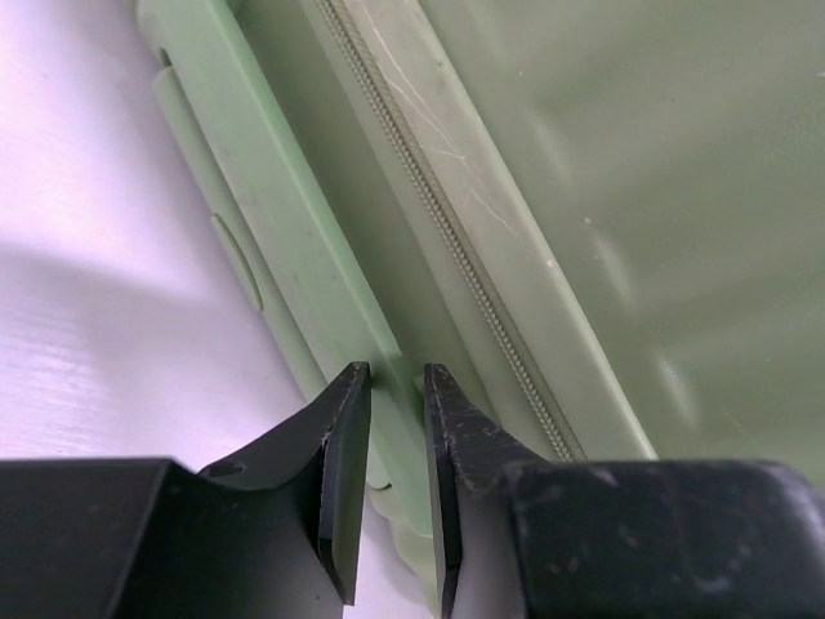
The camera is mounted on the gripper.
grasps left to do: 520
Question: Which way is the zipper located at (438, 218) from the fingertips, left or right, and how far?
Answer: Right 1.3cm

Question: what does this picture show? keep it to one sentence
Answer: a close-up of a green item with a zipper-like strip along it, on a pale surface, with two black gripper fingers at the bottom.

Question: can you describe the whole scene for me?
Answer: a pale green object with long raised edges and a toothed strip runs diagonally across the view, next to a whitish-lilac surface. its right side is a broad, smooth, slightly shiny green area, and there are some light scratch-like marks near the strip. two black gripper fingers reach in from the bottom, around the end of a green edge.

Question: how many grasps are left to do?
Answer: 520 grasps

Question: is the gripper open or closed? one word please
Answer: open

